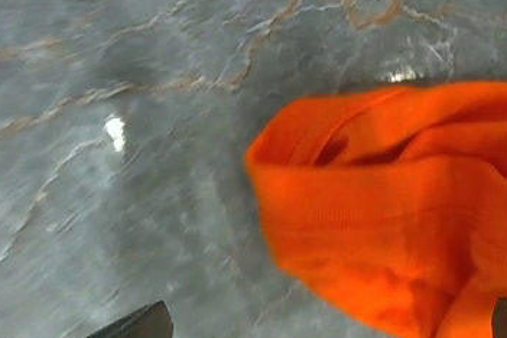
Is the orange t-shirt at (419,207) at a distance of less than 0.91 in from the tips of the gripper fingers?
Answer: No
